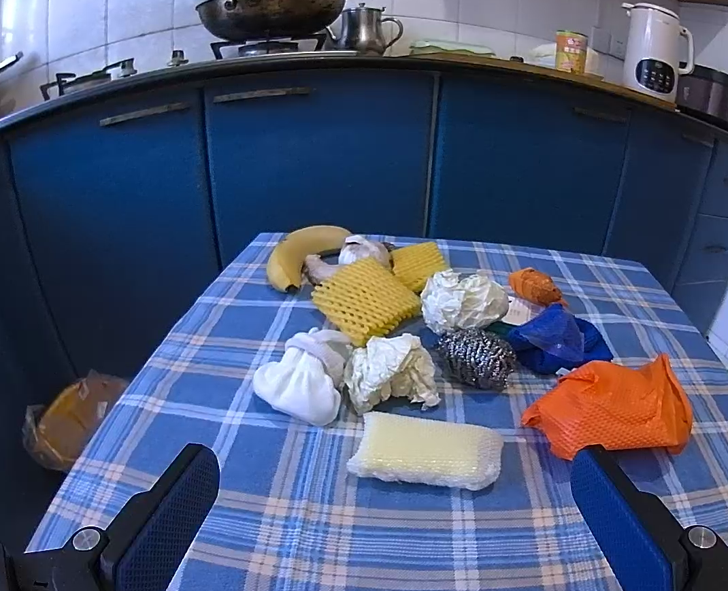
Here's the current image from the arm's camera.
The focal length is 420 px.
Operator: How far back from the lens is point [428, 421]? Measure in centimetres. Just the number.
Robot: 25.0
Operator: I'd like the distance from the camera to point [364, 464]. Measure in centimetres. Just the number.
Robot: 22.2
Operator: Between point [195, 77] and point [576, 65], which is at greater depth?
Robot: point [576, 65]
Operator: Point [558, 122] — depth? Measure in centimetres. Just the number.
Robot: 70.7
Operator: please estimate depth for point [514, 455]
Measure in centimetres. Just the number.
Robot: 24.5
